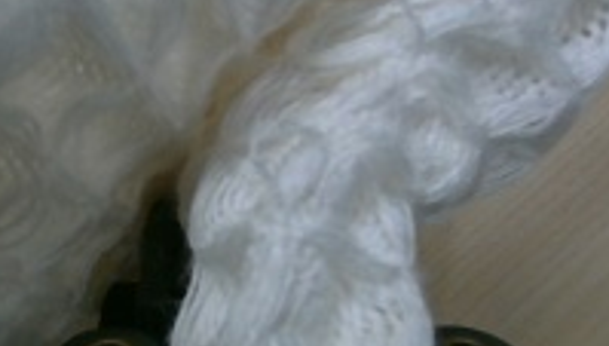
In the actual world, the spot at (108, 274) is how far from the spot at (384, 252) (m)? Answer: 0.041 m
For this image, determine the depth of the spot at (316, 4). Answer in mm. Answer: 86 mm
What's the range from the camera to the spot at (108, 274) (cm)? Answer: 9.3 cm
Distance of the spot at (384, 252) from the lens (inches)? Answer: 3.0 in
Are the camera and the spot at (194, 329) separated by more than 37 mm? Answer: Yes
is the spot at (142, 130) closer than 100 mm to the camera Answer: Yes
